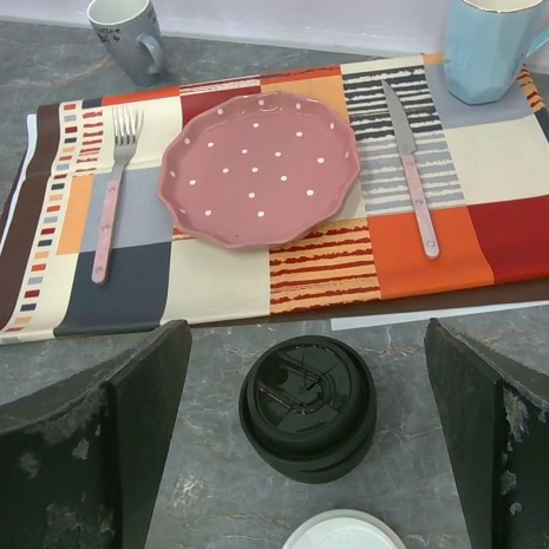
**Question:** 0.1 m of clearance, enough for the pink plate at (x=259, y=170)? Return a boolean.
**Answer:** false

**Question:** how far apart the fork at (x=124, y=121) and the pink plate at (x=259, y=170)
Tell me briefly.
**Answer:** The 3D distance between the fork at (x=124, y=121) and the pink plate at (x=259, y=170) comes to 0.187 m.

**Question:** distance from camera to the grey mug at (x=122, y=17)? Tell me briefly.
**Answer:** The grey mug at (x=122, y=17) has a depth from the camera of 0.514 m.

